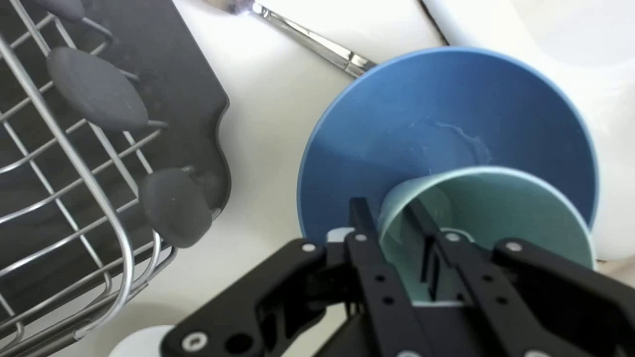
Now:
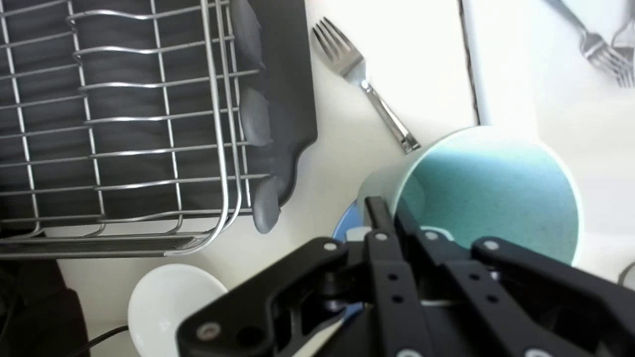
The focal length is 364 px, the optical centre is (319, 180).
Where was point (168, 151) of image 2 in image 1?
[50, 201]
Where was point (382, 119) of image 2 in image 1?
[304, 46]
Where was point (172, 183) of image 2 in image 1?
[75, 239]
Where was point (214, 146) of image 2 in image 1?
[102, 167]
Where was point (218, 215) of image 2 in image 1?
[152, 251]
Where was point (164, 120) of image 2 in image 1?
[25, 163]
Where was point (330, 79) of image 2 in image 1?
[213, 22]
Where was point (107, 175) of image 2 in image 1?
out of view
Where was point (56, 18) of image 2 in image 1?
out of view
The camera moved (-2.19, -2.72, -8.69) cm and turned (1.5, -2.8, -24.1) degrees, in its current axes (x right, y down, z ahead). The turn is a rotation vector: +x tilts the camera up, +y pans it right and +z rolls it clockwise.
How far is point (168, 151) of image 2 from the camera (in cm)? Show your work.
Same point in image 1: (50, 201)
Lens distortion: small
Without the rotation = (50, 201) rotated by (-1.5, 2.8, 24.1) degrees = (89, 105)
Parallax in x = 89 − 168 = -79 px
Pixels from centre = 89 − 319 = -230 px
Depth = (focal length × move right − pixels from centre × move ahead) ÷ parallax = (364 × (-2.19) − (-230) × (-8.69)) ÷ (-79) = (-797.16 − 1998.7) ÷ (-79) = -2795.86 ÷ (-79) = 35.4 cm
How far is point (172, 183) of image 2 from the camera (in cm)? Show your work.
Same point in image 1: (75, 239)
Lens distortion: small
Without the rotation = (75, 239) rotated by (-1.5, 2.8, 24.1) degrees = (95, 148)
Parallax in x = 95 − 172 = -77 px
Pixels from centre = 95 − 319 = -224 px
Depth = (focal length × move right − pixels from centre × move ahead) ÷ parallax = (364 × (-2.19) − (-224) × (-8.69)) ÷ (-77) = (-797.16 − 1946.56) ÷ (-77) = -2743.72 ÷ (-77) = 35.6 cm
